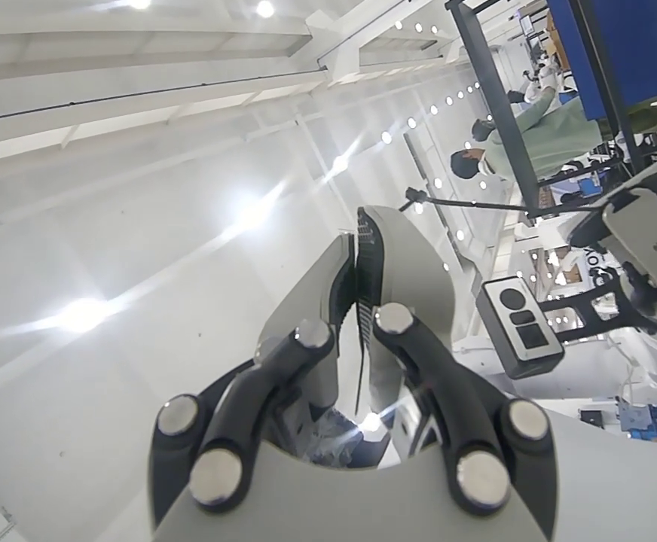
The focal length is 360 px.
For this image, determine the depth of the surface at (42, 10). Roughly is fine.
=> About 260 cm.
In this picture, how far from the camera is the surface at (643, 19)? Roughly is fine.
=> About 112 cm.
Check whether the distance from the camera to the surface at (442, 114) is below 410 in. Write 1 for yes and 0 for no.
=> 1
